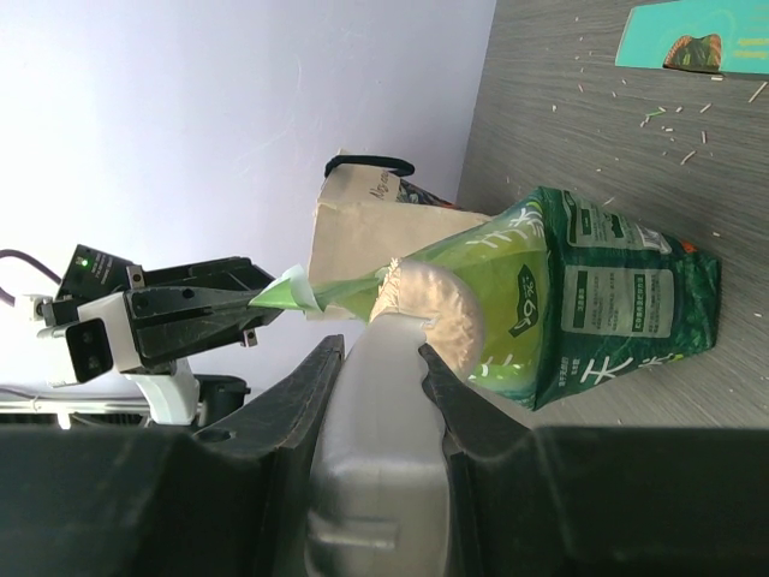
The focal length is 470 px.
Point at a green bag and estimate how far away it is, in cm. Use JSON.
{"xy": [591, 297], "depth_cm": 30.9}
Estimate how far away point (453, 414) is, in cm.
8.5
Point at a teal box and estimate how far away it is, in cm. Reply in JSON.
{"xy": [714, 36], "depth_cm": 26.8}
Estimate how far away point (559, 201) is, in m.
0.322
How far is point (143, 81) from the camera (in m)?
0.767
